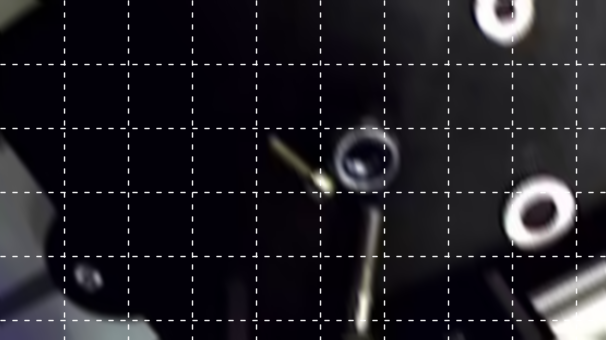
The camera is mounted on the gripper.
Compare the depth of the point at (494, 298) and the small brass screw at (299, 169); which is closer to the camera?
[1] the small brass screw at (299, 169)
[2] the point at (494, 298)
[2]

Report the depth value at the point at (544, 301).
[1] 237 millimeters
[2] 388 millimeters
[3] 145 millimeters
[1]

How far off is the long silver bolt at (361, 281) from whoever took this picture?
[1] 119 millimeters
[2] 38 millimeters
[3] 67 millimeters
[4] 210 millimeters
[4]

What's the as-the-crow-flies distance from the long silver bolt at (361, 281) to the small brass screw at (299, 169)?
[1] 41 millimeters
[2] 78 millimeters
[1]

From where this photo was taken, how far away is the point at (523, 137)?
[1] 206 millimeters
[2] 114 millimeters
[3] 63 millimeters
[1]

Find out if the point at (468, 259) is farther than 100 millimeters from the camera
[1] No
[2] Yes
[2]

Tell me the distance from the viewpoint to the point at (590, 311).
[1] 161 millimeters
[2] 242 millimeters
[2]

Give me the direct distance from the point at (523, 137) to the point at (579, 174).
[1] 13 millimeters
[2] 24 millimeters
[2]

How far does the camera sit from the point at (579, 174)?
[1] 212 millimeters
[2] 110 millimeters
[1]

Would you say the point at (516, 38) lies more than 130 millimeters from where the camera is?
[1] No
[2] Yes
[2]

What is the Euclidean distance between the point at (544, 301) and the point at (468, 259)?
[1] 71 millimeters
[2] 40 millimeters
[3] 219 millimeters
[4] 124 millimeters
[2]

